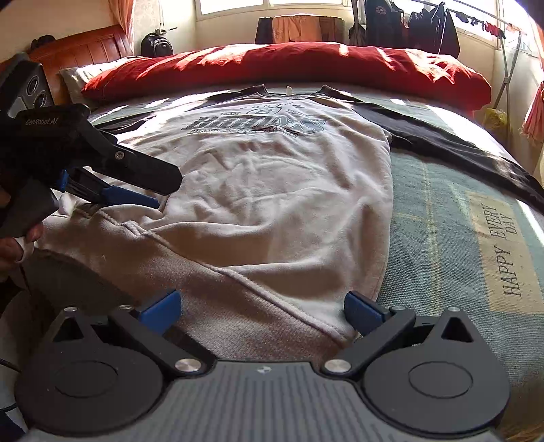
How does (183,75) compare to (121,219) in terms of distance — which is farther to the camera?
(183,75)

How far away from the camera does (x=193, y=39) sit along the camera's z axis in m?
2.096

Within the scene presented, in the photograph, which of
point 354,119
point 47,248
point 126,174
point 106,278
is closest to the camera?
point 126,174

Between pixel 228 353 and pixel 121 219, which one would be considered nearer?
pixel 228 353

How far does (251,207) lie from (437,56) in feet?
3.330

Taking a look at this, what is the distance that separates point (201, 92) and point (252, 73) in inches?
7.19

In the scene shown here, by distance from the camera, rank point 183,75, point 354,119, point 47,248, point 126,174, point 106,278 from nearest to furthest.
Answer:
point 126,174 → point 106,278 → point 47,248 → point 354,119 → point 183,75

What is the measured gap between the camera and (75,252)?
0.191 meters

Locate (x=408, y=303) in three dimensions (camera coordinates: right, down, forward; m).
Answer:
(0.095, 0.045, 0.143)

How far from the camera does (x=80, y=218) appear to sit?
21.1 cm

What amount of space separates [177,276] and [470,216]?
0.272 meters

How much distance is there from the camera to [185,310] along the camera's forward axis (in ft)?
0.487

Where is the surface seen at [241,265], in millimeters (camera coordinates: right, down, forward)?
(-14, 21, 165)

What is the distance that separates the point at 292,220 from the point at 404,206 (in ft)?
0.366

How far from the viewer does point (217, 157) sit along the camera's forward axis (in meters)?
0.274

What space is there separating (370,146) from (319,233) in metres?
0.154

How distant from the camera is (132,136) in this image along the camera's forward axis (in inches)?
15.13

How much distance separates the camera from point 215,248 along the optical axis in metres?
0.174

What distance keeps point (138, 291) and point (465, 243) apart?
26.7 centimetres

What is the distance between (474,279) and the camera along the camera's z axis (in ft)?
0.478

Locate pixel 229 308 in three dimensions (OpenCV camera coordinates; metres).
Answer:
(-0.020, 0.045, 0.146)

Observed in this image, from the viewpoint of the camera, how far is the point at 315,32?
1.380m

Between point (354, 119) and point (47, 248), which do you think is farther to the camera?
point (354, 119)
